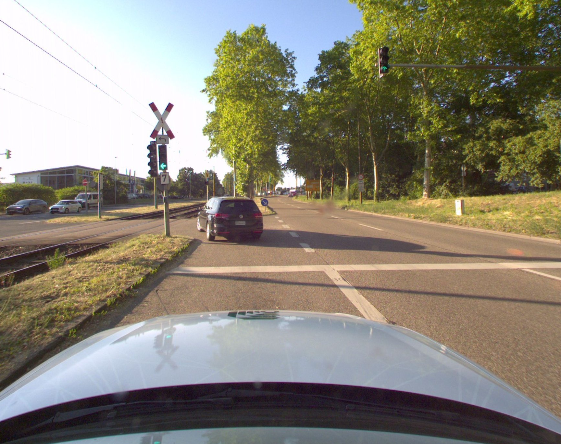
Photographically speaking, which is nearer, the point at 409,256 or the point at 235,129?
the point at 409,256

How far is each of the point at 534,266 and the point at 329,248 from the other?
425cm

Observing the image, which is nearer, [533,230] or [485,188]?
[533,230]

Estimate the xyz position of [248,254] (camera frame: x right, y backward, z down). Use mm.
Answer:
(-858, -7959, 794)

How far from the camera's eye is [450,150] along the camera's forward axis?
30.5 meters

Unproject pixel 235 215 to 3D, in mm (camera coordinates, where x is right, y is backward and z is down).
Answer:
(-1407, -9526, -192)

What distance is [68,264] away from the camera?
6794 mm

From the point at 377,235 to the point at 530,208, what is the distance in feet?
26.6

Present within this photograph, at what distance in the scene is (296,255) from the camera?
7973 millimetres

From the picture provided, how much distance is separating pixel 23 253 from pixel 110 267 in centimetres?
534

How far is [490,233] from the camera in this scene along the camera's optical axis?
12.8 meters

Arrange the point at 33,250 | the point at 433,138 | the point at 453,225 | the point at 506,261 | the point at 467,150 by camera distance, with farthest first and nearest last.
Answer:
the point at 433,138 → the point at 467,150 → the point at 453,225 → the point at 33,250 → the point at 506,261

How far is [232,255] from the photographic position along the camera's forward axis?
25.9ft

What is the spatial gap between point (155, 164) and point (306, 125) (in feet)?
66.6

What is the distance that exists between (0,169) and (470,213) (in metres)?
43.6

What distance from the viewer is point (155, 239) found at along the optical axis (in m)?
9.62

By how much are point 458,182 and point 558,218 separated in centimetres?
2353

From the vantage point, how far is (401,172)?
4563 cm

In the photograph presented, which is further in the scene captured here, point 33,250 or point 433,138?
point 433,138

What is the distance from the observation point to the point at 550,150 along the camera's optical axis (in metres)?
22.3

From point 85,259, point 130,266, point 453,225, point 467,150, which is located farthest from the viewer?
point 467,150

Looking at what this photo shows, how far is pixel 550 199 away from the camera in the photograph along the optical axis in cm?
1553

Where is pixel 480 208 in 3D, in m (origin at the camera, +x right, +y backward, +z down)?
(10.66, -18.20, -0.79)
